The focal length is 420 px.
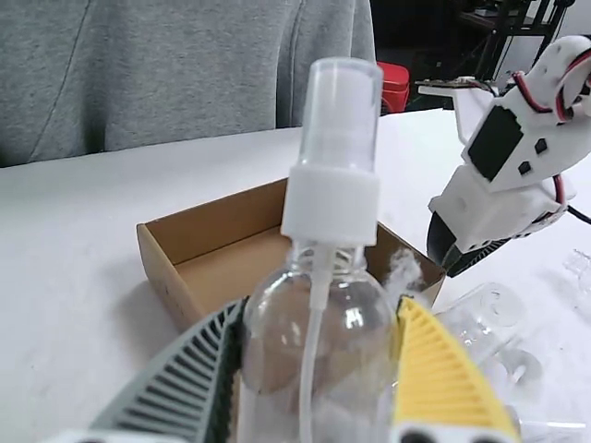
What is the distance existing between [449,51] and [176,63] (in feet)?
6.14

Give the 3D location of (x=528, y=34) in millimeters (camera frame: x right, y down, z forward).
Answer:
(949, -770, 1709)

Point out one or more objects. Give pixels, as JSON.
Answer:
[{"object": "upright clear plastic bottle", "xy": [314, 314]}]

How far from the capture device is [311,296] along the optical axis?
104 mm

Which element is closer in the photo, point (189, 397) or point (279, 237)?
point (189, 397)

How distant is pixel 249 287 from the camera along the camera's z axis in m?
0.32

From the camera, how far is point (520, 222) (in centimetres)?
24.4

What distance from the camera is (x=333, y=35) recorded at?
51.9 centimetres

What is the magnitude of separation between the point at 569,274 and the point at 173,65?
429 millimetres

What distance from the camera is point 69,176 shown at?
0.43 metres

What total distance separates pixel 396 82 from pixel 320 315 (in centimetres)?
162.3

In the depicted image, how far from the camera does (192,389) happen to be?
89 millimetres

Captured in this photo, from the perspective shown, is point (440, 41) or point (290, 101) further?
point (440, 41)

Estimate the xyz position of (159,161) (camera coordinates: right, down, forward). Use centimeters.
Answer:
(-15.3, -6.8, 46.6)

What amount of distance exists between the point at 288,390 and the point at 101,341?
221mm

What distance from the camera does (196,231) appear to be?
1.092 ft

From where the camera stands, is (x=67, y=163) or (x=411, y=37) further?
(x=411, y=37)

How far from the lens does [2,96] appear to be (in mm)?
397
